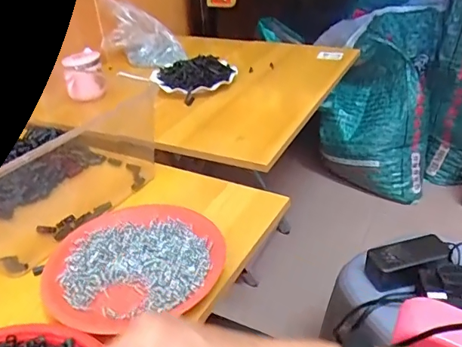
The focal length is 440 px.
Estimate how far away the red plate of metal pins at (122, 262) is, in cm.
49.9
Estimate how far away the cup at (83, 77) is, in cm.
92.1
